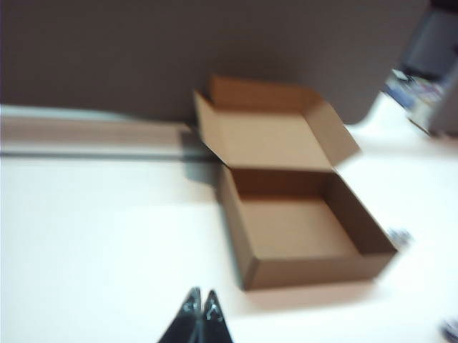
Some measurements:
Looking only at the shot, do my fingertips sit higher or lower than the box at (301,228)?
The fingertips are lower in the shot.
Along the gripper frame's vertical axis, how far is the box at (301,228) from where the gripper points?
Go 24.9 centimeters down.
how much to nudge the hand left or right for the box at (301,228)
It comes to 11.2 centimeters to the right.
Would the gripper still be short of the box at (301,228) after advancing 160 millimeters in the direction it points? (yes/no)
Yes
